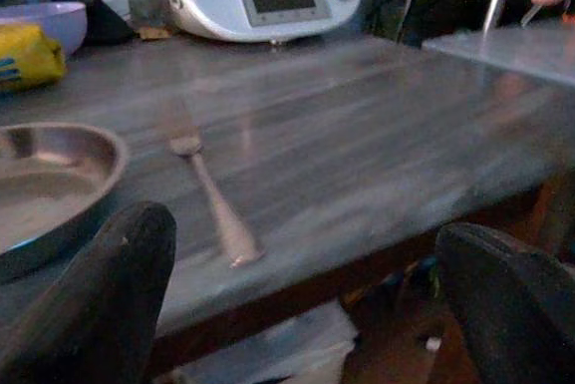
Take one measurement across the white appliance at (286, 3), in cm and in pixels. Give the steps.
Actual size ≈ 27.3 cm
Edge pixels: (170, 3), (358, 3)
Size in pixels = 358 − 170 = 188 px
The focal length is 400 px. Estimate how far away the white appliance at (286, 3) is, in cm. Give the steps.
Distance = focal length × actual size ÷ size in pixels = 400 × 27.3 ÷ 188 = 58.1 cm
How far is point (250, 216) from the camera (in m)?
0.24
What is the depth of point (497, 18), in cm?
67.1
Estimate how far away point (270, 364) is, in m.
0.68
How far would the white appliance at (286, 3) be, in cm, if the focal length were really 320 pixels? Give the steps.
Distance = focal length × actual size ÷ size in pixels = 320 × 27.3 ÷ 188 = 46.5 cm
